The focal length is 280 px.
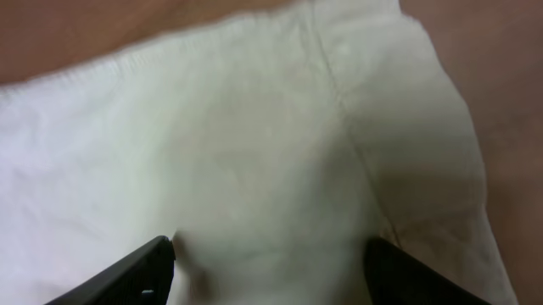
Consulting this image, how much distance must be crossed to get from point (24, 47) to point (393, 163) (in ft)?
0.722

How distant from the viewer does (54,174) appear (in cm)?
15.3

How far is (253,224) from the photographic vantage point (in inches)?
4.46

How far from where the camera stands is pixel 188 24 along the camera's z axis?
13.0cm

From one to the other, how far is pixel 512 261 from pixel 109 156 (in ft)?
0.559

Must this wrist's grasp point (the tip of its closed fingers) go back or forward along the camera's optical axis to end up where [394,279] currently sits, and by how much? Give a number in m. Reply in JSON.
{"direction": "back", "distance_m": 0.020}

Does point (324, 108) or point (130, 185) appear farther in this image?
point (130, 185)

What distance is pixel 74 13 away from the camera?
0.515 ft

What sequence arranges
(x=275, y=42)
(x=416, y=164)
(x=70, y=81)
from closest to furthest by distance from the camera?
1. (x=416, y=164)
2. (x=275, y=42)
3. (x=70, y=81)

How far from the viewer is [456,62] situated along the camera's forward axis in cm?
9.3

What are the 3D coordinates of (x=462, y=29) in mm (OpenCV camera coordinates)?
(67, -42, 93)

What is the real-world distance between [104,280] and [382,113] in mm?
98

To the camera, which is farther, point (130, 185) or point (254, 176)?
point (130, 185)

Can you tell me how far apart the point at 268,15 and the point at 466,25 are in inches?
2.89

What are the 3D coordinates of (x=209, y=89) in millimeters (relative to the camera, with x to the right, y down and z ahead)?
(-27, -28, 124)

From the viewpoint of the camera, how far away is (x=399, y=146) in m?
0.098

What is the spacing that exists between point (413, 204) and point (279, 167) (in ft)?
0.165

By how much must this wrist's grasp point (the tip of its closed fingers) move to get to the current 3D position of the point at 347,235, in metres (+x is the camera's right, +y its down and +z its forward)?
(0.029, -0.004, 0.006)

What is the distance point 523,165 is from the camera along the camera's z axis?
0.281 feet

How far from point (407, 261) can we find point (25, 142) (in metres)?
0.207

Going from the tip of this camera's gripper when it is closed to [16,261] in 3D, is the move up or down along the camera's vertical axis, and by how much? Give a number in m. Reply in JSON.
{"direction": "down", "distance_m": 0.029}

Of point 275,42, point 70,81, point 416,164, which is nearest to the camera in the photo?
point 416,164

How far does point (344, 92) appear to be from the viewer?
0.345ft

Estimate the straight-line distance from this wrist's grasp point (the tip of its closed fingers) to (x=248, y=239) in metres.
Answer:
0.021

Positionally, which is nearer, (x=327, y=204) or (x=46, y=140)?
(x=327, y=204)

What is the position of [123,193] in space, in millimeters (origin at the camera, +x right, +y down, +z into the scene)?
(-72, 21, 136)

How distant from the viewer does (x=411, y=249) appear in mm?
94
